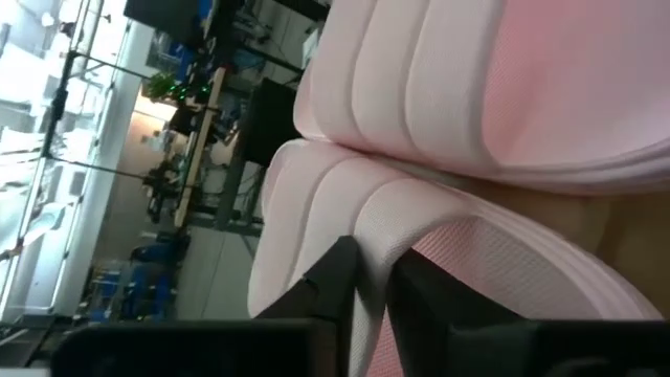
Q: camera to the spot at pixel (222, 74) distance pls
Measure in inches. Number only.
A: 99.1
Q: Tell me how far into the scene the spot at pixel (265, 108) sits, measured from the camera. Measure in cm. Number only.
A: 231.7
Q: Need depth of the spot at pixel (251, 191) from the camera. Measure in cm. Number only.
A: 296.0
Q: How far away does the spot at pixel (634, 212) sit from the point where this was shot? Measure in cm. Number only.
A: 11.9
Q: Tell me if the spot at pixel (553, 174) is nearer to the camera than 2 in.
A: no
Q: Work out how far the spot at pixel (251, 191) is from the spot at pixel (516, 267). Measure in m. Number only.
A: 2.977
